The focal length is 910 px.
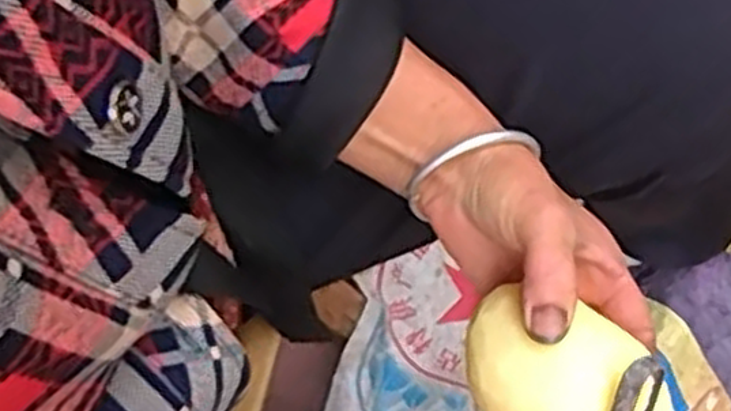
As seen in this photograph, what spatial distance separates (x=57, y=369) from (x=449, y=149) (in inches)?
8.13

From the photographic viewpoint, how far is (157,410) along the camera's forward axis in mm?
400

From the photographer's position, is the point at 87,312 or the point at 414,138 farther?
the point at 414,138

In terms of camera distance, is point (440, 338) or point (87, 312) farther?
point (440, 338)

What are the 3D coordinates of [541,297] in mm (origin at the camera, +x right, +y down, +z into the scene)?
(73, 38, 372)

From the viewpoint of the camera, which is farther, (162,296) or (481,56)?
(481,56)

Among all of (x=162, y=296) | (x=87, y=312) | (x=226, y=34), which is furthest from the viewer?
(x=226, y=34)

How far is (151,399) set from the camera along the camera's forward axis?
0.40 metres

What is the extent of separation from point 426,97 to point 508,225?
0.07 meters

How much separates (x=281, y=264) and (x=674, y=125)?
224 millimetres

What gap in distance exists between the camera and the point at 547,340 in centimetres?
37.2

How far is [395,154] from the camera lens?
435 millimetres

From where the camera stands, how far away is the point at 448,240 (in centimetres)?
44.5

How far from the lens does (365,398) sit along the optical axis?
2.450 ft

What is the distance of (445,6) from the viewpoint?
0.45m

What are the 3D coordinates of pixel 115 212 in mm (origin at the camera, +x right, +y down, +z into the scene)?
(-76, 3, 301)

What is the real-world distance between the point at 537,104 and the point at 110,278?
0.22 metres

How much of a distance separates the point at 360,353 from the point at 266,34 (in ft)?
1.29

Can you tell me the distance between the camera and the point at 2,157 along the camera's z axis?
10.17 inches

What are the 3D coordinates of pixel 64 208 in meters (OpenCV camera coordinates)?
(-0.085, 0.002, 0.283)

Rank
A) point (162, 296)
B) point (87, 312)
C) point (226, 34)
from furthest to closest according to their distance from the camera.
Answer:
point (226, 34) → point (162, 296) → point (87, 312)

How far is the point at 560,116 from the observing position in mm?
431

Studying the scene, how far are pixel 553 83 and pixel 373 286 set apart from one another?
0.41 m
